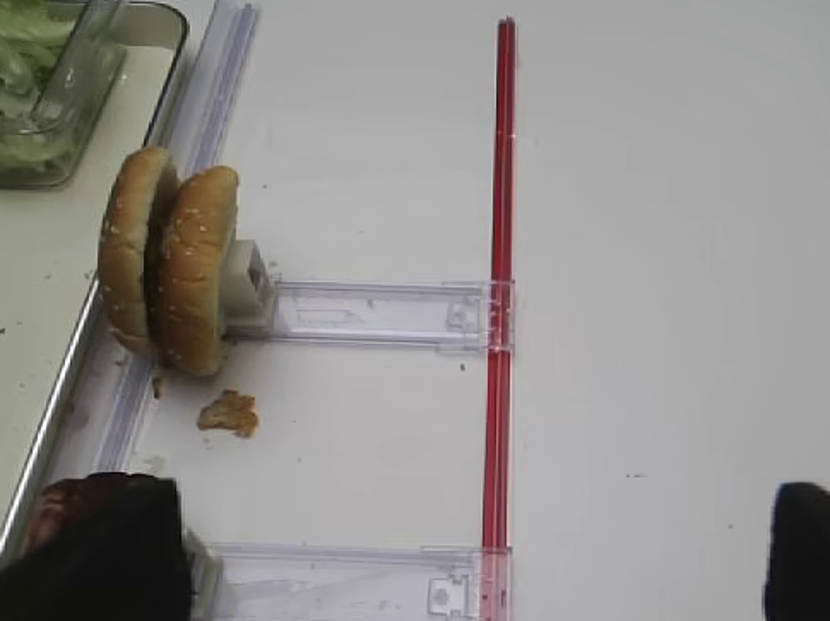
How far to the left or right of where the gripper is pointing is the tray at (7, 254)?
9.2 in left
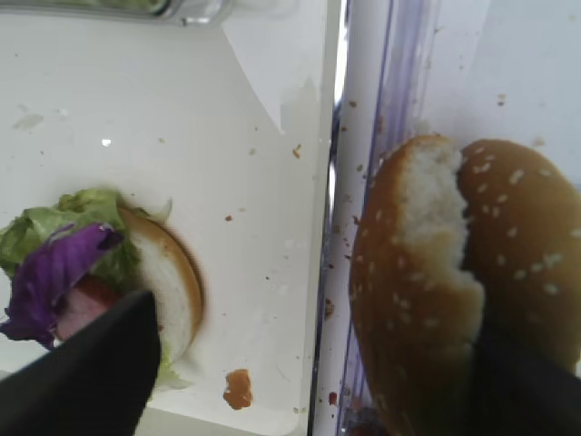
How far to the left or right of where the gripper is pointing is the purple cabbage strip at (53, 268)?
3.8 in left
